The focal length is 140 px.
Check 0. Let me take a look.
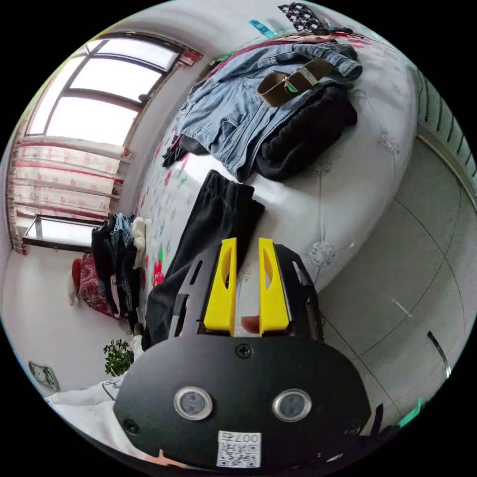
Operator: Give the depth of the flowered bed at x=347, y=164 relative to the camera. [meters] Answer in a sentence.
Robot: In camera coordinates, the flowered bed at x=347, y=164 has a depth of 0.127 m.
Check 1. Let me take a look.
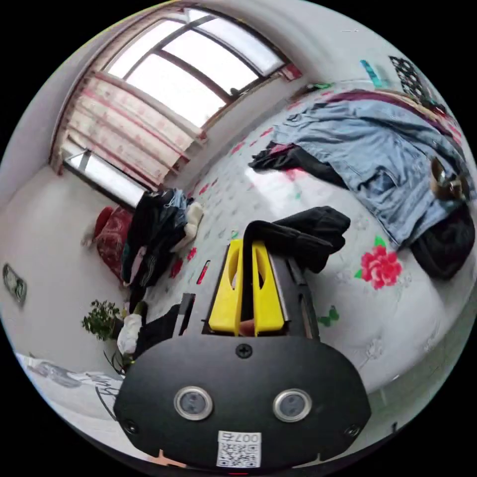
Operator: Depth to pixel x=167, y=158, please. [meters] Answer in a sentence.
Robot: Along the camera's viewing axis, pixel x=167, y=158 is 1.394 m out.
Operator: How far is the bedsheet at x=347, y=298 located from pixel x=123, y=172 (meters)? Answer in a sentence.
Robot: The straight-line distance between the bedsheet at x=347, y=298 and pixel x=123, y=172 is 2.336 m.
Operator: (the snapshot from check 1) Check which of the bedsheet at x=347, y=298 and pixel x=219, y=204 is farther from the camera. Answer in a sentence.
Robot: Out of the bedsheet at x=347, y=298 and pixel x=219, y=204, the one further from the camera is pixel x=219, y=204.
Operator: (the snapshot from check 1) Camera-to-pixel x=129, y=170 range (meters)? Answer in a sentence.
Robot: The distance between the lens and pixel x=129, y=170 is 1.350 m.
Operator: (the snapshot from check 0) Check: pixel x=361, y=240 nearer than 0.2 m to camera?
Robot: Yes
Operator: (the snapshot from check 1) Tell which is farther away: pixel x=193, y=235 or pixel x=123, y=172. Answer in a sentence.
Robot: Depth comparison of pixel x=193, y=235 and pixel x=123, y=172: the farther is pixel x=123, y=172.
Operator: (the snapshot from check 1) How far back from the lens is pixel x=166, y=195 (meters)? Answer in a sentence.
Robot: Seen from the camera, pixel x=166, y=195 lies at a depth of 0.706 m.
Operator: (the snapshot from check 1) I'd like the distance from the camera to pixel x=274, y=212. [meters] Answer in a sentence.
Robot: The photo places pixel x=274, y=212 at a depth of 0.417 m.
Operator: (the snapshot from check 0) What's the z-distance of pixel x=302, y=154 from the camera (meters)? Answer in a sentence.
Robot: From the lens, pixel x=302, y=154 is about 0.132 m away.
